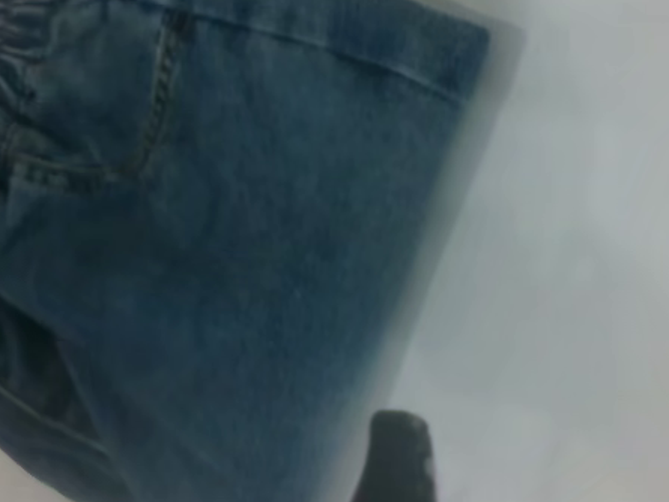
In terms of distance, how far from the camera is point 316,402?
0.904 ft

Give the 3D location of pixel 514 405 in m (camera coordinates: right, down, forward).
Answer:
(0.049, 0.042, 0.251)

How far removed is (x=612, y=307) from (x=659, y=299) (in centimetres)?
1.2

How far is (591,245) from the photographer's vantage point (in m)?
0.24

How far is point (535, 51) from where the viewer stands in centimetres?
25.7

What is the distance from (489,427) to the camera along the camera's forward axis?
0.841ft

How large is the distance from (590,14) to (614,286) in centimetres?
7.5

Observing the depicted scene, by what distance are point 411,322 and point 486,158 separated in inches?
2.13

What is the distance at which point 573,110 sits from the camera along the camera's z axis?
0.25 meters

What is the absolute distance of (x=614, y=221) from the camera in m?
0.23

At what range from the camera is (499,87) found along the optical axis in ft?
0.86

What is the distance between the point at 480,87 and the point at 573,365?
8.4 cm

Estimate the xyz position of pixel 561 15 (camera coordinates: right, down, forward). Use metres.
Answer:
(0.063, -0.065, 0.254)

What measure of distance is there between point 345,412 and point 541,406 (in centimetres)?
6.1

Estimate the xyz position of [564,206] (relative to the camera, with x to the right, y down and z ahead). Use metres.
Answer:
(0.061, -0.012, 0.243)

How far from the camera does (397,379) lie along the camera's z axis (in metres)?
0.28

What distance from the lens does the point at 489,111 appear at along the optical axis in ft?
0.86

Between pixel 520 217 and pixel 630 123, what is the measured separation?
37mm
